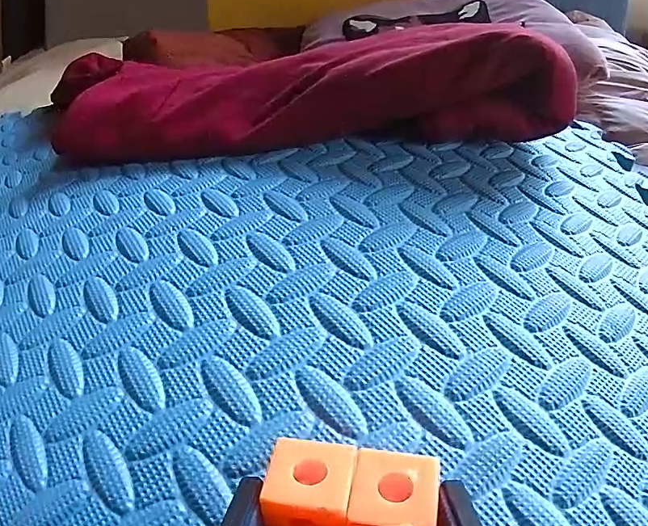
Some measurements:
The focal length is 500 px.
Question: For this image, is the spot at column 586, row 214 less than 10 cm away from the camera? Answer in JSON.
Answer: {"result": false}

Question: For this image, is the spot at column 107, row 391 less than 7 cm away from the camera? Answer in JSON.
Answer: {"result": false}

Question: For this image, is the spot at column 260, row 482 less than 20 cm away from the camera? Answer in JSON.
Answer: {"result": true}

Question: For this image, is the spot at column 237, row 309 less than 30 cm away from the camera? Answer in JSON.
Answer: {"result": true}

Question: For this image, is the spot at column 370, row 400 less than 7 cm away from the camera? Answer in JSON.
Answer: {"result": false}

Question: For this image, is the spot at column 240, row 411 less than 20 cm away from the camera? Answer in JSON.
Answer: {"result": true}

